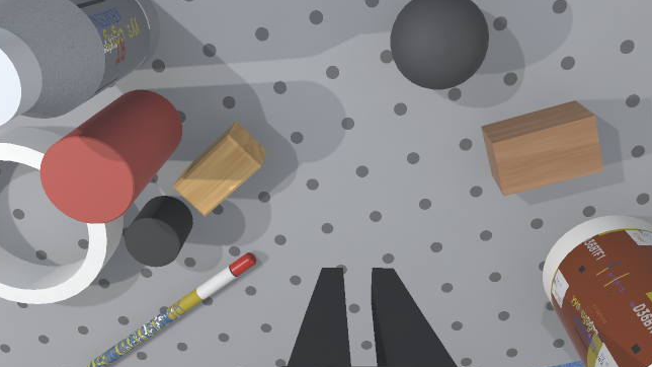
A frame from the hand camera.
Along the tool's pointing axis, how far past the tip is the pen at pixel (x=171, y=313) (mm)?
133 millimetres
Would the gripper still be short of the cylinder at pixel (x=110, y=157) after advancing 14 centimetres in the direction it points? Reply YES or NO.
NO
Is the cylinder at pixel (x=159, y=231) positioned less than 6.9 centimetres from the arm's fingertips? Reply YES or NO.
NO
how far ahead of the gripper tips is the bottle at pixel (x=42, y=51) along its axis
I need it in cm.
4.2 centimetres
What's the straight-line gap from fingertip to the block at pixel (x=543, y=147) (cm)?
14.0 centimetres
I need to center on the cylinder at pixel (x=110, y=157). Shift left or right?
left
